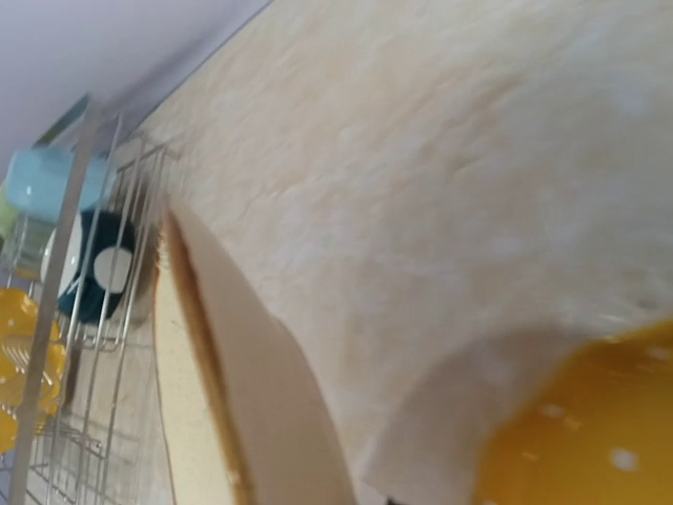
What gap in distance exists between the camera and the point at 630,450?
0.179 metres

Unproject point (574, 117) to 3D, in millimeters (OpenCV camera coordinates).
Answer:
(117, -65, 241)

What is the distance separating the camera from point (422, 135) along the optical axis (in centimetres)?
30.9

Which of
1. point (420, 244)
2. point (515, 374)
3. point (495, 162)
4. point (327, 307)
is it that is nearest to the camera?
point (515, 374)

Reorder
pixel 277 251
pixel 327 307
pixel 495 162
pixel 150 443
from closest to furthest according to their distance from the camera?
pixel 495 162 → pixel 327 307 → pixel 277 251 → pixel 150 443

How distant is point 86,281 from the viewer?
46.2cm

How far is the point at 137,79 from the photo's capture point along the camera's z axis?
24.01 inches

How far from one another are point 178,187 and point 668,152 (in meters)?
0.436

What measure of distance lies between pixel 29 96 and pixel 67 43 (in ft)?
0.379

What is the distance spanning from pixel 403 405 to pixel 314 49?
0.284 meters

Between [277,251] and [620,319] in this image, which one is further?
[277,251]

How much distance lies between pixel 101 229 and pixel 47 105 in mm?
272

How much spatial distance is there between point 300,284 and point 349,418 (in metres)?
0.098

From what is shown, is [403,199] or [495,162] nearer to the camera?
[495,162]

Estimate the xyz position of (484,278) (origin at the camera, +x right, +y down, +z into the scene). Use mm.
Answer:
(75, 12, 257)

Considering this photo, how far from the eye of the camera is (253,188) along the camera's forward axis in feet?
1.387

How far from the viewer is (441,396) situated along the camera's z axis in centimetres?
25.7

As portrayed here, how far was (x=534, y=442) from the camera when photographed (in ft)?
0.675

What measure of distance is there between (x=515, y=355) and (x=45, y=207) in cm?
48.1

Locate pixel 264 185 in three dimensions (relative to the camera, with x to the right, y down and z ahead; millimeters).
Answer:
(-52, -52, 413)

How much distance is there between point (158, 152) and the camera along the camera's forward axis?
58.8 centimetres

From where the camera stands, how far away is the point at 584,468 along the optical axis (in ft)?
0.623

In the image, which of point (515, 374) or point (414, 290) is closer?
point (515, 374)
